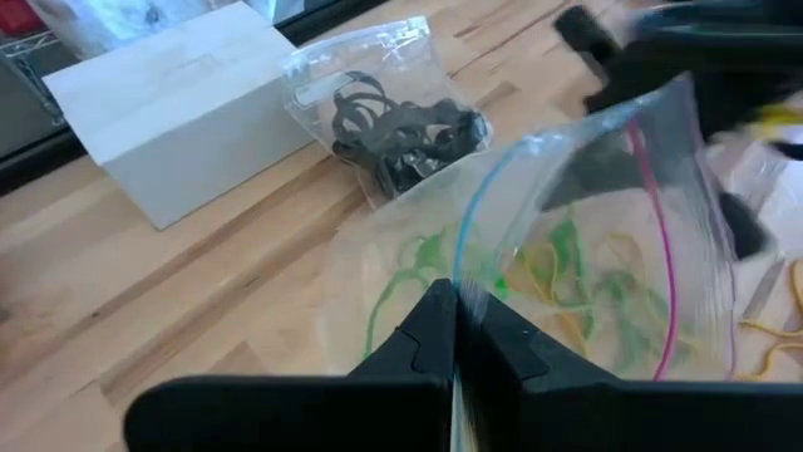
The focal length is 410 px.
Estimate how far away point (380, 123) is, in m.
0.31
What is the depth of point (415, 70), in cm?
35.0
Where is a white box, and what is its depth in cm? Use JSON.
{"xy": [180, 119], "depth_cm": 26.6}
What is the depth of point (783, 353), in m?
0.28
